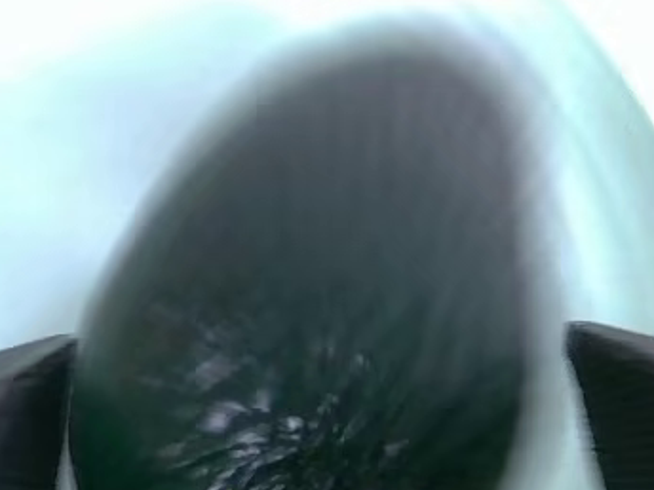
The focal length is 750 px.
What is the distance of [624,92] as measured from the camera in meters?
0.172

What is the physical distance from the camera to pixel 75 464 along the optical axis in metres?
0.081

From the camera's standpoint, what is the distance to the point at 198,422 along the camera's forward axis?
3.13 inches

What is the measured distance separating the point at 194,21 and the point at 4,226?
5.8 cm

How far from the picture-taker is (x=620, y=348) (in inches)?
3.46

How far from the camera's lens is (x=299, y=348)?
3.26 inches

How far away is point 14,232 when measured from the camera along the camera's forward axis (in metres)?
0.122

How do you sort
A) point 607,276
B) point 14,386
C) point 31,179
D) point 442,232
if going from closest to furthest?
point 14,386
point 442,232
point 31,179
point 607,276

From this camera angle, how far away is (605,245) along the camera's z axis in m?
0.159

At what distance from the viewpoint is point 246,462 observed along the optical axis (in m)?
0.079

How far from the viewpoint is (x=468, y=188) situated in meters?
0.097

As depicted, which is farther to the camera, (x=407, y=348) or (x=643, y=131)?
(x=643, y=131)

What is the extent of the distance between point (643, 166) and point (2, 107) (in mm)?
129

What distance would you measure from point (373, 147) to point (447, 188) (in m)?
0.010

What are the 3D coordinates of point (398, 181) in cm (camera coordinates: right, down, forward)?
(0.8, -0.7, 9.3)

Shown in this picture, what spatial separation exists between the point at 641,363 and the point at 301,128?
0.049 meters

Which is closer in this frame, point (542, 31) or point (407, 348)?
point (407, 348)

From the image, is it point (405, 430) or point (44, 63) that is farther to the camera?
point (44, 63)

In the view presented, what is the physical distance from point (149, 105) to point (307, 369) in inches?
3.06

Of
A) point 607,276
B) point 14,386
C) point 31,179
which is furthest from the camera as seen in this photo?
point 607,276

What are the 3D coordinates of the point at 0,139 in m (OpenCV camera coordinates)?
(-0.057, -0.019, 0.128)

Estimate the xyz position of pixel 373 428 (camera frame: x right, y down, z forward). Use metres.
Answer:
(0.005, 0.020, 0.083)

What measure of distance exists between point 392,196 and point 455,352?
0.020 meters
